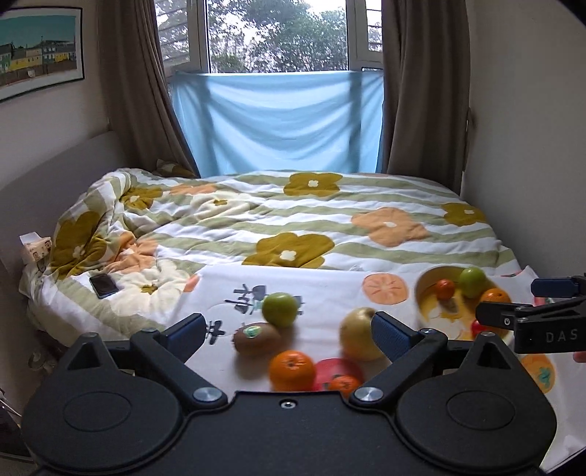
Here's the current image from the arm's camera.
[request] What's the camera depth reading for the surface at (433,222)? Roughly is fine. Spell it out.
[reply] Ninety-six centimetres
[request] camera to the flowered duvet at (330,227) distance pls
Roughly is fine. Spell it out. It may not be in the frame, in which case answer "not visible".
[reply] Ninety-four centimetres
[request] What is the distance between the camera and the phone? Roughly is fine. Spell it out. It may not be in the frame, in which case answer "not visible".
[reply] Seventy-four centimetres
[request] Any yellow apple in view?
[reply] Yes
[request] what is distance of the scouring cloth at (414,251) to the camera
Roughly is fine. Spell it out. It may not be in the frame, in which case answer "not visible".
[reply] not visible
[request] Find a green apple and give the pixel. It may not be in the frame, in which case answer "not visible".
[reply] (279,309)
